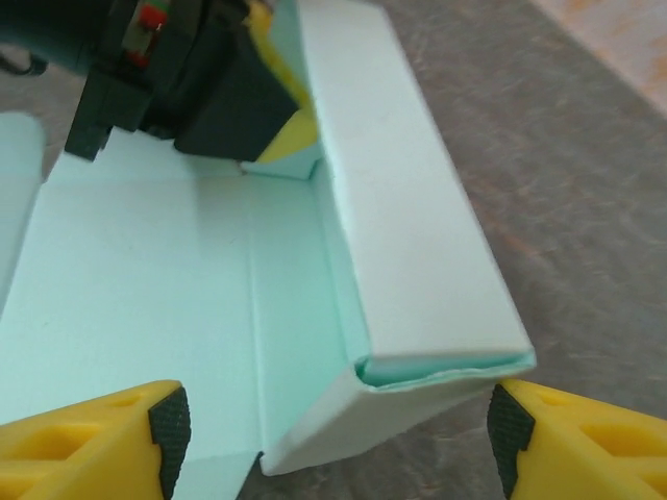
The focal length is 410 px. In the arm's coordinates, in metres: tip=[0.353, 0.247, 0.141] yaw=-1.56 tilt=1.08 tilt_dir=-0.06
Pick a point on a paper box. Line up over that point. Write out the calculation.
Paper box: pixel (325, 307)
Where the gripper would land: (339, 399)
Error right in the image: about 0.005 m (as if seen from straight overhead; perspective puts the point's pixel left of the landing spot)
Error up in the image: about 0.069 m
Image right, in the arm's axes = (cos(yaw), sin(yaw)) = (cos(-1.56), sin(-1.56)) = (0.011, -1.000)
Image up, in the arm's axes = (-sin(yaw), cos(yaw)) = (1.000, 0.011)
Move = error right * image right + error up * image up = 0.005 * (0.011, -1.000) + 0.069 * (1.000, 0.011) = (0.069, -0.004) m
New position = tip + move = (0.353, 0.247) + (0.069, -0.004) = (0.422, 0.243) m
Length of the move = sqrt(0.069^2 + (-0.004)^2) = 0.069 m
Lined up already (within 0.02 m)? 0.069 >= 0.02, so no
